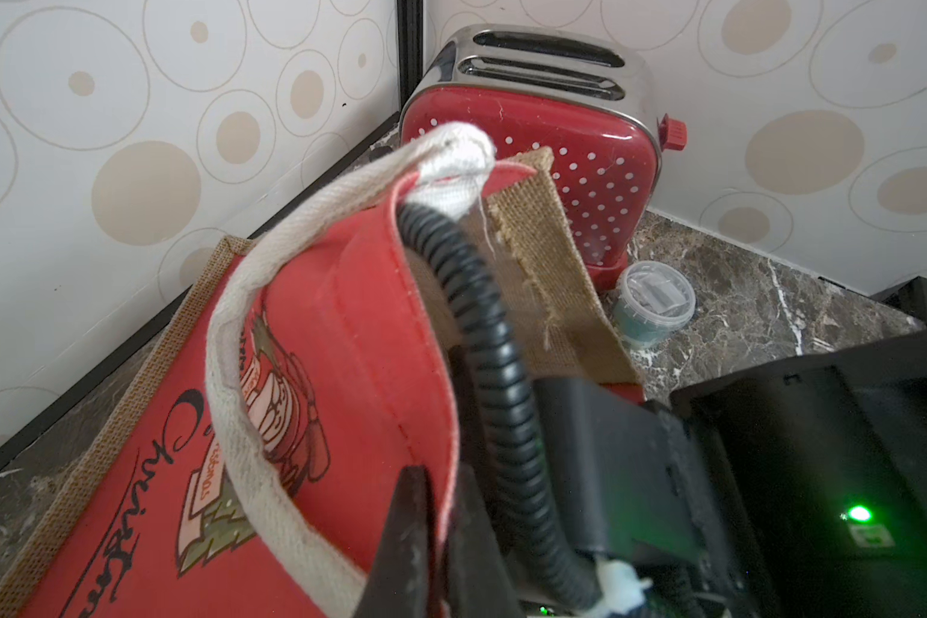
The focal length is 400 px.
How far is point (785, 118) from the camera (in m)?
0.466
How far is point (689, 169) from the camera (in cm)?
55.6
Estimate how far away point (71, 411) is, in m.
0.371
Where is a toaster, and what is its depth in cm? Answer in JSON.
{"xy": [545, 87], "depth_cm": 35.5}
